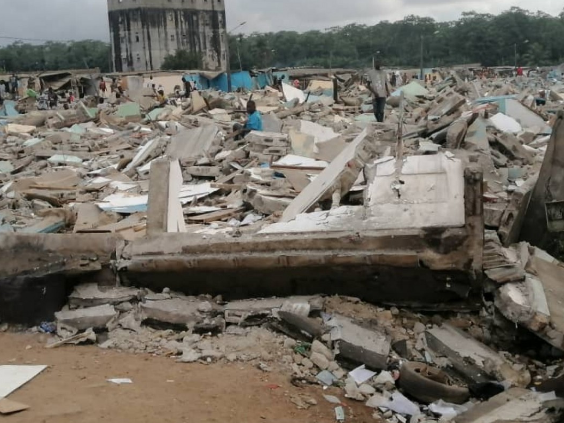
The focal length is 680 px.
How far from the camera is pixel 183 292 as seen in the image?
548 centimetres

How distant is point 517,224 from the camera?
6.29 metres

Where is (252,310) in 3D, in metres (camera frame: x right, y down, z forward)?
(-0.21, 0.73, 5.08)

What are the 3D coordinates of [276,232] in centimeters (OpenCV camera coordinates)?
(-4, 17, 545)

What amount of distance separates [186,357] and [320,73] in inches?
1430

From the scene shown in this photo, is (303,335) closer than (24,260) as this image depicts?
Yes

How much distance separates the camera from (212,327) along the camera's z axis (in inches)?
197

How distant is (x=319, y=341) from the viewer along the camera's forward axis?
476cm

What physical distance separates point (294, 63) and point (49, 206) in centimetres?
5732

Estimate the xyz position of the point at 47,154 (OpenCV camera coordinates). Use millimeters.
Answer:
(-4911, -1210, 14502)

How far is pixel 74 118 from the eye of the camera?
65.6 feet

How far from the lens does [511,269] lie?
16.4 ft

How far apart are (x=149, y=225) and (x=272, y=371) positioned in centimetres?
222

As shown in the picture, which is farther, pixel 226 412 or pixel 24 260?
pixel 24 260

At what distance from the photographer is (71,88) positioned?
1345 inches

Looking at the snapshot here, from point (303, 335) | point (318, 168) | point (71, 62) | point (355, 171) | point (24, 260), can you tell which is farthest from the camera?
point (71, 62)

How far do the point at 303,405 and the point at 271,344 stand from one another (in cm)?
76

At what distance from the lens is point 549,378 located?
14.5 ft

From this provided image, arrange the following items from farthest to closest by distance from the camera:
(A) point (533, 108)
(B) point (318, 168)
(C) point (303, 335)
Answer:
(A) point (533, 108)
(B) point (318, 168)
(C) point (303, 335)

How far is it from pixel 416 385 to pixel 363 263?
40.5 inches

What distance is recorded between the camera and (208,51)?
189 ft

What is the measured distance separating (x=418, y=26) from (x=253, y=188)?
58.4m

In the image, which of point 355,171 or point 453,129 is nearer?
point 355,171
